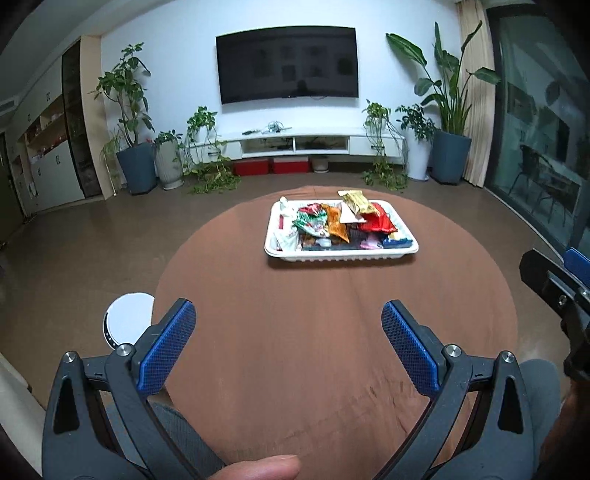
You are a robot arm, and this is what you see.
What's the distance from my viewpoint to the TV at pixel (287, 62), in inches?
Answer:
66.5 in from the camera.
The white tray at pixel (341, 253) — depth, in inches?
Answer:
That's 15.7 in.
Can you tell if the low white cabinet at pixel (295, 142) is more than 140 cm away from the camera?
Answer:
Yes
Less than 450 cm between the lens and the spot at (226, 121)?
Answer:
Yes
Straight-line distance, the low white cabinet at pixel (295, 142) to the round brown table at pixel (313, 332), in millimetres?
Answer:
Approximately 2044 mm.
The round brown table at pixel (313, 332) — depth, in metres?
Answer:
That's 0.297 m.
